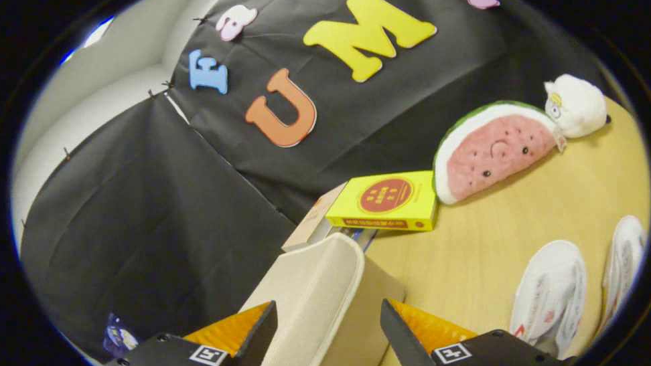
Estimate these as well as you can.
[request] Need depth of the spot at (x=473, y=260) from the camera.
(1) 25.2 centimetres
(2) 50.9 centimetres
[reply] 1
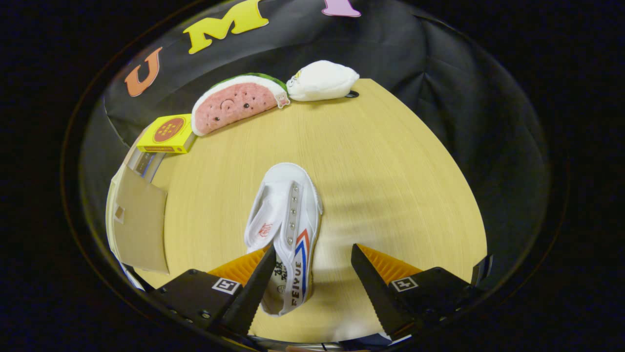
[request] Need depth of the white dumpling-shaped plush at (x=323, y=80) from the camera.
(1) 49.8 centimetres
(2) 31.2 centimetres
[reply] 2
